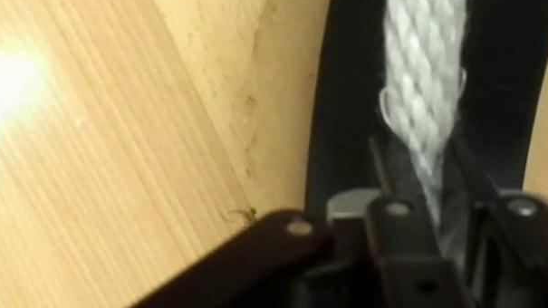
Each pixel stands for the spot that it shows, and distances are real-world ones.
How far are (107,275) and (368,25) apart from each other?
0.161m

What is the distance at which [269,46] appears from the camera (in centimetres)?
24.0

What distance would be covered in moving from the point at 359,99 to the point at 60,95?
13.0 centimetres

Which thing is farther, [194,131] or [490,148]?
[194,131]

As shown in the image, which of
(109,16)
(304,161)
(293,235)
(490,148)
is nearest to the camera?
(293,235)

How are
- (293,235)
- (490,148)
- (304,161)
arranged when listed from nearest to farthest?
(293,235), (490,148), (304,161)

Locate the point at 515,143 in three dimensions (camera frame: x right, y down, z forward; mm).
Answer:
(69, -3, 185)

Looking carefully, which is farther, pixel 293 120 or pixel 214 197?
pixel 214 197

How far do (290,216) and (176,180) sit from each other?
15.5 cm

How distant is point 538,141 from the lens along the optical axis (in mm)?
193

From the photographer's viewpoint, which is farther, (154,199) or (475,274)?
(154,199)

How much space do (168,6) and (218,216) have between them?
0.279ft

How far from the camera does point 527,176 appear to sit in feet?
0.631

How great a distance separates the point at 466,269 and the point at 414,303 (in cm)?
5.1

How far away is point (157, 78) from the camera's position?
0.854 feet

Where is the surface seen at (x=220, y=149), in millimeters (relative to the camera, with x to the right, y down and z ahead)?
(-21, -2, 266)

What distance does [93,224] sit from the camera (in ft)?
0.906

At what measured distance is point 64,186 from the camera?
27.3 centimetres

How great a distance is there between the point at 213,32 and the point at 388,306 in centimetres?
18.0

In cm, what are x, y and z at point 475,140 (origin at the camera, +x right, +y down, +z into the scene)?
(5.7, -0.4, 18.6)

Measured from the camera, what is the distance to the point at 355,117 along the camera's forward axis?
7.53 inches

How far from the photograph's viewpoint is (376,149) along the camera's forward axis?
0.158 meters

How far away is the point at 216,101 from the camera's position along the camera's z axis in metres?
0.261
